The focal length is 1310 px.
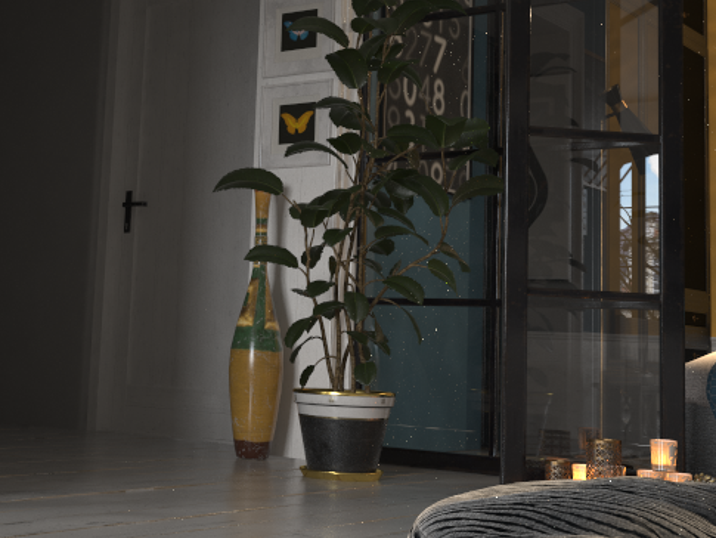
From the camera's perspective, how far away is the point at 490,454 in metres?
5.02

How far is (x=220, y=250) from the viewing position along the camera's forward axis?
6075 millimetres

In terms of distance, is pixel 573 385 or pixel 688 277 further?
pixel 688 277

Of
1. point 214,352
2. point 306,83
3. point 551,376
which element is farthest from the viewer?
point 214,352

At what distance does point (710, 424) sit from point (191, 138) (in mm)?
2672

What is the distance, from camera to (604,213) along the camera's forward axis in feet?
15.2

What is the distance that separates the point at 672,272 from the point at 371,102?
1453 millimetres

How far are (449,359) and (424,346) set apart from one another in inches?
4.8

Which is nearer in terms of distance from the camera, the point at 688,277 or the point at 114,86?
the point at 114,86

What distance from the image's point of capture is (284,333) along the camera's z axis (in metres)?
5.38

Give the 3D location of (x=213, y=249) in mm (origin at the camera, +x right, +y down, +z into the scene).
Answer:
(-677, -92, 6099)

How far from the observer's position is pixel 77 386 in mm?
6333

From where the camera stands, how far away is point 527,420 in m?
4.52

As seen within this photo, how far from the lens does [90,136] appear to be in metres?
6.42

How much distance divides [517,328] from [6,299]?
3178 millimetres

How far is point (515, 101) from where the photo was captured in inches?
180

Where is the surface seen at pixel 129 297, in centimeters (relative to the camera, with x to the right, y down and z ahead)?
(-112, 14, 635)

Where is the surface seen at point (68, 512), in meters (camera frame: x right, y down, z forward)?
(-0.73, 0.61, 3.29)

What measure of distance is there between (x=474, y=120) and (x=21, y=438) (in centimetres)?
240

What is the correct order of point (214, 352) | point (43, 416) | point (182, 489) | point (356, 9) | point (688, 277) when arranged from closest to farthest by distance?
1. point (182, 489)
2. point (356, 9)
3. point (214, 352)
4. point (43, 416)
5. point (688, 277)

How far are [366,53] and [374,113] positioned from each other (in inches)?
23.4

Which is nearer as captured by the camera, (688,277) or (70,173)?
(70,173)

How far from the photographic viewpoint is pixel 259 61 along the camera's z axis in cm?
556
